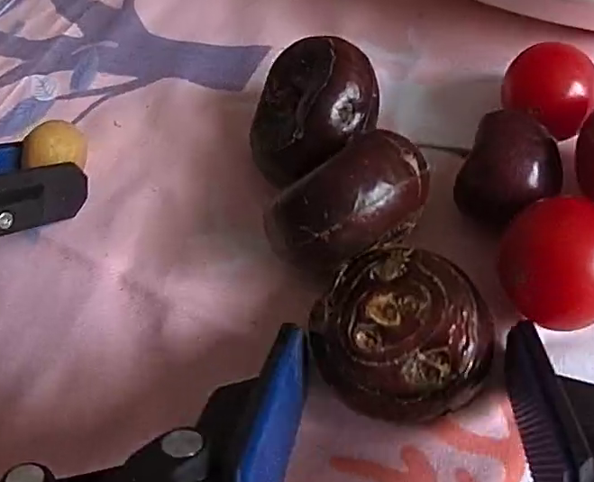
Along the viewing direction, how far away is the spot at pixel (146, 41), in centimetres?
~22.6 cm

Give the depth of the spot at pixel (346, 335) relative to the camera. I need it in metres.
~0.116 m

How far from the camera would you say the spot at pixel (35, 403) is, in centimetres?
~14.6 cm

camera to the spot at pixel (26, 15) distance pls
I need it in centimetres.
~28.5 cm

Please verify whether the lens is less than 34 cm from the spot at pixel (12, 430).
Yes

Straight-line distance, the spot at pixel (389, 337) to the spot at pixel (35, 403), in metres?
~0.107 m

